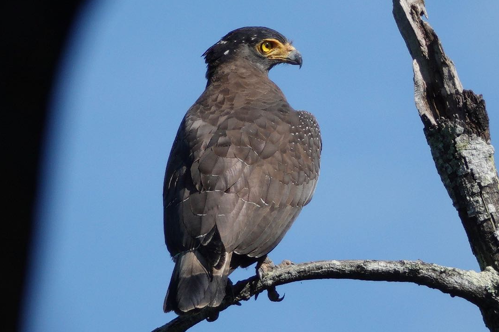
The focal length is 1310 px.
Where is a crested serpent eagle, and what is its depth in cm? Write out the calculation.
Position in the image: (235, 169)
Endpoints: (201, 306), (270, 29)
Apparent size = √((270 - 201)² + (306 - 29)²) = 285 px
Real size ≈ 53.0 cm
Distance = focal length · real size / apparent size = 1310 · 53.0 / 285 = 243.6 cm
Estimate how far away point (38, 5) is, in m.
1.198
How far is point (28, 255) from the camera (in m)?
1.195
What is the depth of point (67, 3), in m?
1.197
